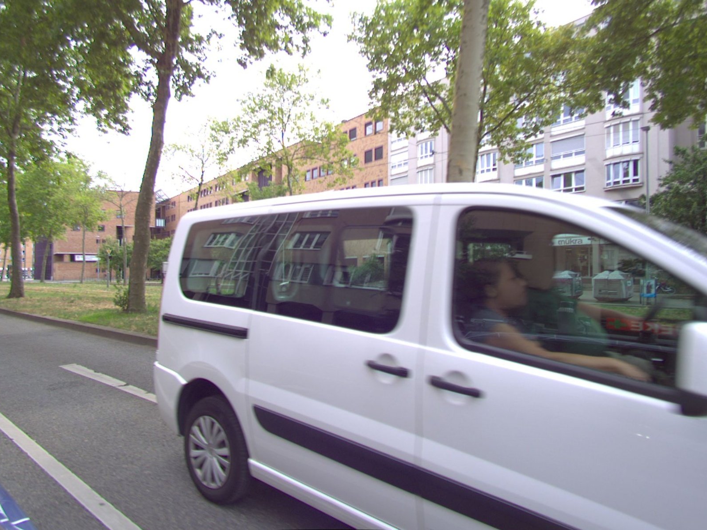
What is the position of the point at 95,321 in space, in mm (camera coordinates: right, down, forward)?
(-6747, 1440, 11250)

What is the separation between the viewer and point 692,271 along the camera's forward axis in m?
1.35

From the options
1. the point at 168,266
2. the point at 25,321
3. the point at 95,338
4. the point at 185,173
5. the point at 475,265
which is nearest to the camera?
the point at 475,265

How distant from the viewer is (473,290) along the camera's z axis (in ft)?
5.71

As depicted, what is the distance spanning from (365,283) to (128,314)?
481 inches

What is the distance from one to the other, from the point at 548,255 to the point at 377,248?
4.98 ft

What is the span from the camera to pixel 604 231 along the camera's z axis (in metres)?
1.51

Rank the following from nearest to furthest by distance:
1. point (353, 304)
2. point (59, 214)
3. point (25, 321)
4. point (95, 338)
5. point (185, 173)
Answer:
point (353, 304) < point (95, 338) < point (25, 321) < point (185, 173) < point (59, 214)

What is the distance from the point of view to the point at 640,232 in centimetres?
143

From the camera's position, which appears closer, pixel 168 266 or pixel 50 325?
pixel 168 266

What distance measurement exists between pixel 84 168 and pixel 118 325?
148ft

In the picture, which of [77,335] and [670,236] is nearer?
[670,236]

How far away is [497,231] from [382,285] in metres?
0.59

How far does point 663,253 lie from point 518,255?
5.68 feet

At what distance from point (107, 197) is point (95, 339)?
1536 inches

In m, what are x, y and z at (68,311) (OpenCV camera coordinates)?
(-9.75, 1.53, 14.63)

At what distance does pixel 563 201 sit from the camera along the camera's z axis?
1596 mm

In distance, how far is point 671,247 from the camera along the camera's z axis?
1.39 meters

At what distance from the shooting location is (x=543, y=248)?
3078 millimetres

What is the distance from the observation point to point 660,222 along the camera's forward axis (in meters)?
1.44

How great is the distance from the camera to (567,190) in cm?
164

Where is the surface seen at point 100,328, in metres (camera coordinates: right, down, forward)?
(-6.02, 1.47, 10.24)

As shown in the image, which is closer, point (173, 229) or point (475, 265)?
point (475, 265)
